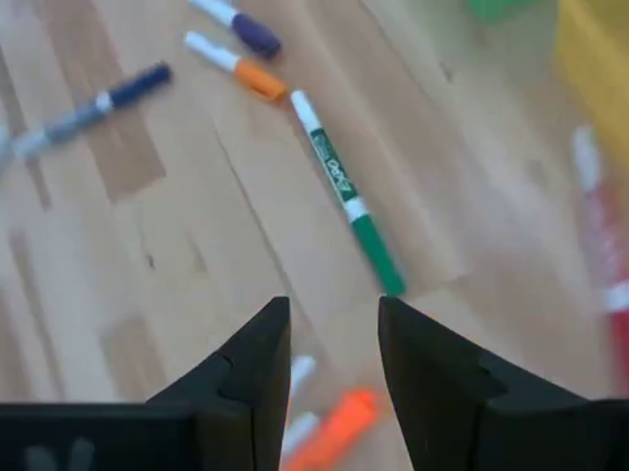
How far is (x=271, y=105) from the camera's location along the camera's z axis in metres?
0.271

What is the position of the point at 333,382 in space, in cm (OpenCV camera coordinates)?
(1.0, 8.1, 23.4)

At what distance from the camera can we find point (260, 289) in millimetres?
252

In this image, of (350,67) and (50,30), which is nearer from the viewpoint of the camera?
(350,67)

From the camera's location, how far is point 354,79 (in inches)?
10.31

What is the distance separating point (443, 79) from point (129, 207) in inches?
8.48

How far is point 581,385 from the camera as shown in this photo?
21.0 cm

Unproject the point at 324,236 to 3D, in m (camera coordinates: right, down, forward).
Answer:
(0.005, 0.000, 0.249)

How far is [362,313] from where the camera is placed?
0.779ft

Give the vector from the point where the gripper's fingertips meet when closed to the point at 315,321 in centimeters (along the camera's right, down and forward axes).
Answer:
(-0.5, 3.0, 13.3)

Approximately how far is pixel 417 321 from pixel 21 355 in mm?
302

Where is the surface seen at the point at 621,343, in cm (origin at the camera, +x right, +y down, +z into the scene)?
(14.5, 5.1, 20.7)

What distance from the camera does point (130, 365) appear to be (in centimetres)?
26.3

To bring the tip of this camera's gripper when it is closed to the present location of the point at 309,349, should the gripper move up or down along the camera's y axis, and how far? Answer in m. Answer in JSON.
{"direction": "down", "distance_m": 0.046}

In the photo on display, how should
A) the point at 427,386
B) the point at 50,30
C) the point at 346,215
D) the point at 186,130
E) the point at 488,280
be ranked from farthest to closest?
the point at 50,30 > the point at 186,130 > the point at 346,215 > the point at 488,280 > the point at 427,386

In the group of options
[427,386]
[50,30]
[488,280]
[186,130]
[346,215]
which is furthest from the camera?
[50,30]

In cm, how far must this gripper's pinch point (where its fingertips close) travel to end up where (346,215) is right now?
14.3

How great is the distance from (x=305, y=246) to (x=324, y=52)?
0.124 meters

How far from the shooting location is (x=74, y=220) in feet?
0.954

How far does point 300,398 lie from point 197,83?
214 millimetres

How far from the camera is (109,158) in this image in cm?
29.2

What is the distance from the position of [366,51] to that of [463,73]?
59 millimetres

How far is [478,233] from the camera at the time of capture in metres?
0.231

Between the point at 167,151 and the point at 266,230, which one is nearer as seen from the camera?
the point at 266,230

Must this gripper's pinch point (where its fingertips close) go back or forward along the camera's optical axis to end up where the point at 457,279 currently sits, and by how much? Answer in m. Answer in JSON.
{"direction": "forward", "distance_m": 0.120}

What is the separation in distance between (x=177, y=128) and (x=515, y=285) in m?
0.228

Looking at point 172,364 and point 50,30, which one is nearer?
point 172,364
